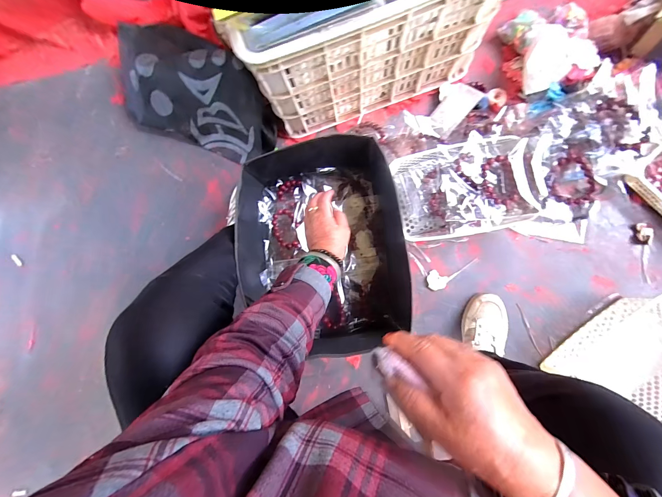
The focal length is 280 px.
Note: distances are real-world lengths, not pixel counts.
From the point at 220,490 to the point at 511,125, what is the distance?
2.640 ft

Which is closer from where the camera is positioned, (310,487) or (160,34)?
(310,487)

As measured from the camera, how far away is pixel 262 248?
2.230 ft

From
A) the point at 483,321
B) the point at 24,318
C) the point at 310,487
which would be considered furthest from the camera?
the point at 24,318

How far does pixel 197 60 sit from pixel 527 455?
819mm

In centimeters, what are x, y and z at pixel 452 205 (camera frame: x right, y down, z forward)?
(25.4, -9.0, 59.3)

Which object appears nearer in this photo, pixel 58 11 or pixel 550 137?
pixel 550 137

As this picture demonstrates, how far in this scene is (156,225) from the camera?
2.542 ft

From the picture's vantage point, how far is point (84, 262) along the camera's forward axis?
2.523ft

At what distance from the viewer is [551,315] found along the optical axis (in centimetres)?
67.3

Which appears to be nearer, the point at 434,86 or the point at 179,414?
the point at 179,414

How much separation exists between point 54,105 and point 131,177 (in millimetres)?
316

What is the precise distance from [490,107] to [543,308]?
1.622ft

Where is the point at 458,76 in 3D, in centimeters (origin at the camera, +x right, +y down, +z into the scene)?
(31.7, -42.9, 70.7)

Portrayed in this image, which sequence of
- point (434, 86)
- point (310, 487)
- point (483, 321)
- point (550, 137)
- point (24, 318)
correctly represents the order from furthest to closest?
point (24, 318) → point (434, 86) → point (483, 321) → point (550, 137) → point (310, 487)

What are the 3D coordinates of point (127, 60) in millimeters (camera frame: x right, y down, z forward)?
(-496, -458, 692)

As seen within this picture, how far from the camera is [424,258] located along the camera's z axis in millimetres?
712

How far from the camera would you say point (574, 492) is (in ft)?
0.612

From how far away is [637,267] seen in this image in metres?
0.661

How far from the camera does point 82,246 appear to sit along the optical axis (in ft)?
2.542

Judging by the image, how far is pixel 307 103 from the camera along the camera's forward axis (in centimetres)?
62.8

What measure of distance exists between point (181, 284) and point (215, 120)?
1.596ft

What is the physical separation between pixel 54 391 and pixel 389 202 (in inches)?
43.35
